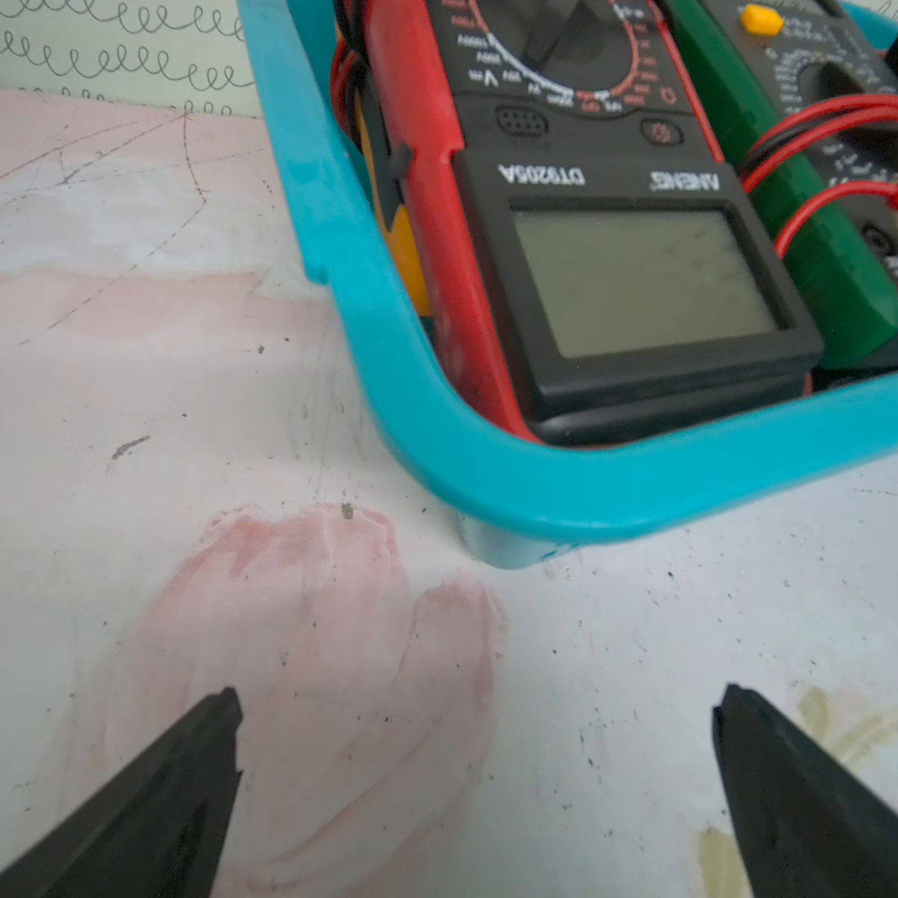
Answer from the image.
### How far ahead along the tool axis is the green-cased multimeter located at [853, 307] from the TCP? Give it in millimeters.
60 millimetres

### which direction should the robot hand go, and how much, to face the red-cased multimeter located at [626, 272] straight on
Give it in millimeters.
right by 31 millimetres and up by 69 millimetres

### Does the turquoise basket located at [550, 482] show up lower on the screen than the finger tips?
no

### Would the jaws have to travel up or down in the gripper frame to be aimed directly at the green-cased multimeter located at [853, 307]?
up

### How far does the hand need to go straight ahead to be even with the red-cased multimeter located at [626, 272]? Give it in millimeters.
49 millimetres

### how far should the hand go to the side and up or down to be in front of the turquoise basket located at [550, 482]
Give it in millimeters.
right by 10 millimetres and up by 51 millimetres

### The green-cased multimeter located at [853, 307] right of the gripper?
yes

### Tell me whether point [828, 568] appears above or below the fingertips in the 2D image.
above

